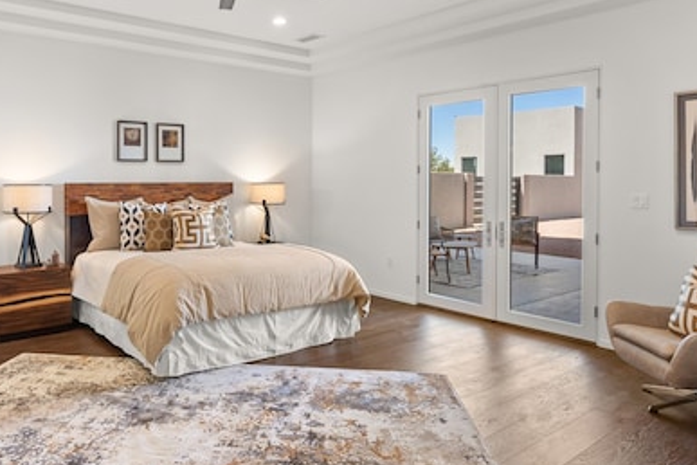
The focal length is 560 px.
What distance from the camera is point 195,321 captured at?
370 cm

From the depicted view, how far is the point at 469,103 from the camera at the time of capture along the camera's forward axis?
5709 millimetres

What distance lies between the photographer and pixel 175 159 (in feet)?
19.3

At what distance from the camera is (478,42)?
18.3 ft

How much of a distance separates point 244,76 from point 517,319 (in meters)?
3.95

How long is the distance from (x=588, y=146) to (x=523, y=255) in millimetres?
1128

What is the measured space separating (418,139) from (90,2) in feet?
11.7

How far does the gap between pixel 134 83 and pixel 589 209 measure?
176 inches

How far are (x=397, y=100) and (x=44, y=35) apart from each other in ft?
12.2

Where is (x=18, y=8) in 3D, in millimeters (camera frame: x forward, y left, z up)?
(4218, 2801, 1908)

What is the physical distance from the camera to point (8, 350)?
13.5 feet

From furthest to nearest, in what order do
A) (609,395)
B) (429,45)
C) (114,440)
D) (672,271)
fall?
(429,45)
(672,271)
(609,395)
(114,440)

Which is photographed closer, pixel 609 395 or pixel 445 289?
pixel 609 395

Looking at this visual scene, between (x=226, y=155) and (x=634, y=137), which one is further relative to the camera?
(x=226, y=155)

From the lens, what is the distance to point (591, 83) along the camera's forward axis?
194 inches

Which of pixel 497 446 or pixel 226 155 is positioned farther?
pixel 226 155

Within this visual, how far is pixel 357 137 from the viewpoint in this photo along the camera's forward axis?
6.69 meters

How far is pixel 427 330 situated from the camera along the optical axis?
528 centimetres

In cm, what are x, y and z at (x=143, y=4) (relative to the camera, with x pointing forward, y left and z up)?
(454, 181, 202)

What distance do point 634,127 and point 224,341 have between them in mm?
3596

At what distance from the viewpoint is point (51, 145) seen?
16.2 ft

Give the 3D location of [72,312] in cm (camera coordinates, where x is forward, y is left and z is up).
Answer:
(491, 256, -75)

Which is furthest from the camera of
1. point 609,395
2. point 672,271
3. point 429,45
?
point 429,45
